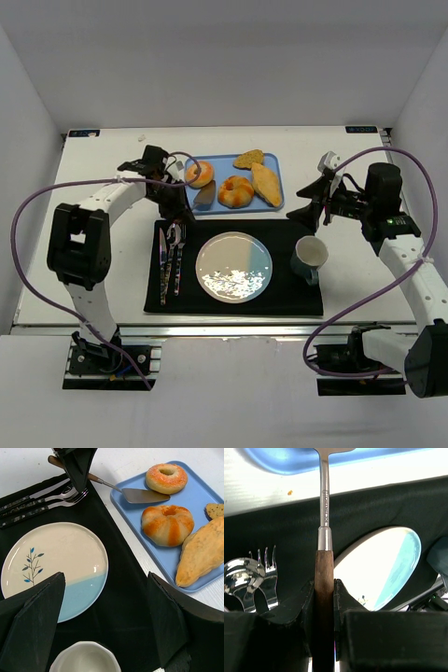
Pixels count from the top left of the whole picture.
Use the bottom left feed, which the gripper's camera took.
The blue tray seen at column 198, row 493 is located 0.418 meters from the end effector's fingertips.
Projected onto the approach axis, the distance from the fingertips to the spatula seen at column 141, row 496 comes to 0.311 meters.
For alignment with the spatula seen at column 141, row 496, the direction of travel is right.
